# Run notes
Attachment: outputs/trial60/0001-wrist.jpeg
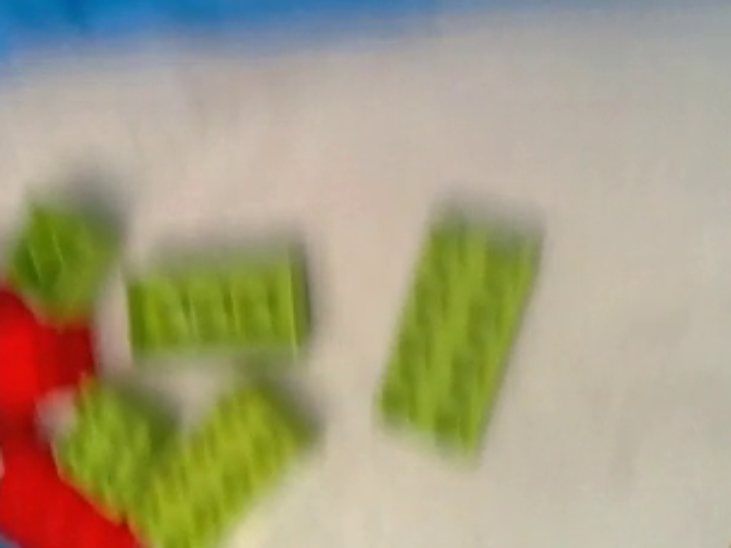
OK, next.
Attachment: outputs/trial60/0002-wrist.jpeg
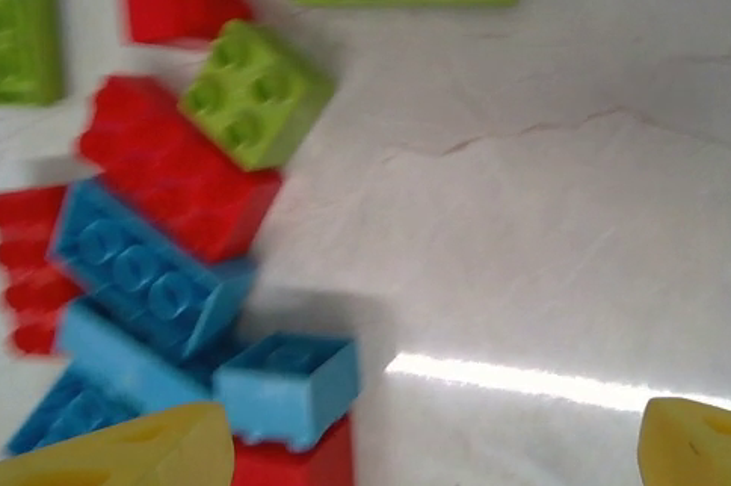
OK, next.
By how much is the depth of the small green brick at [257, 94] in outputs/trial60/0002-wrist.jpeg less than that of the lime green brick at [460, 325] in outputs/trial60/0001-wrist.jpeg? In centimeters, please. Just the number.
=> 10.7
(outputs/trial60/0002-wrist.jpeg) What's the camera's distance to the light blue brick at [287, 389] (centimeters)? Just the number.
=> 16.6
